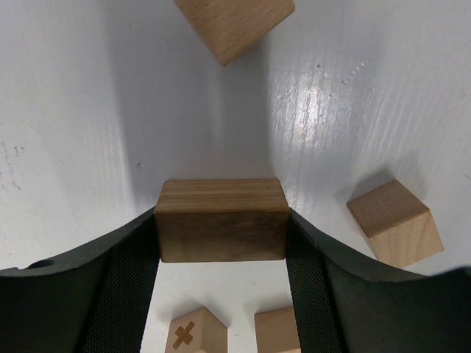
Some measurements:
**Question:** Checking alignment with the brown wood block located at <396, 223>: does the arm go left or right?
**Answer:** Right.

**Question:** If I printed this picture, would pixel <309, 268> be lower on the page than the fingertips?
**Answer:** Yes.

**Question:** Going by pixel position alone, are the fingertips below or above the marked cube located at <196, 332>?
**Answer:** Above.

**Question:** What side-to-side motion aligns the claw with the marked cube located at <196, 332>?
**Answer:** Left by 0.017 meters.

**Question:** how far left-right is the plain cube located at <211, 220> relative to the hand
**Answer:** Left by 0.004 meters.

